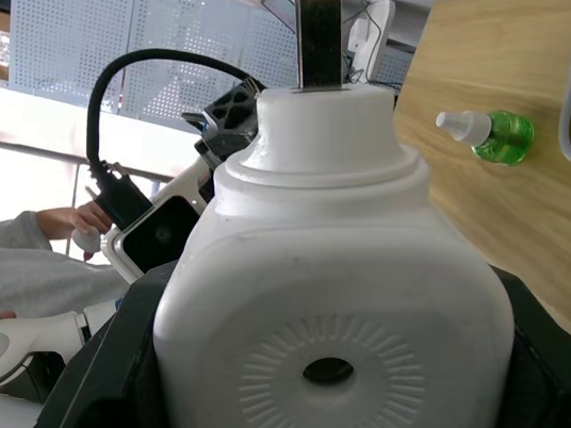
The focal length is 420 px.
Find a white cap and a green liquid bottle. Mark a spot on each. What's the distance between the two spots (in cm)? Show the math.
White cap: pixel (468, 127), depth ≈ 35.0 cm
Green liquid bottle: pixel (499, 135), depth ≈ 35.2 cm
Offset across the image ≈ 2.8 cm
Depth offset = 35.2 - 35.0 = 0.2 cm
Total distance = √(offset across the image² + depth offset²) = √(2.8² + 0.2²) = 2.8 cm
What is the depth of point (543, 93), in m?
0.354
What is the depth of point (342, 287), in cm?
5.9
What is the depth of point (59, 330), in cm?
32.2
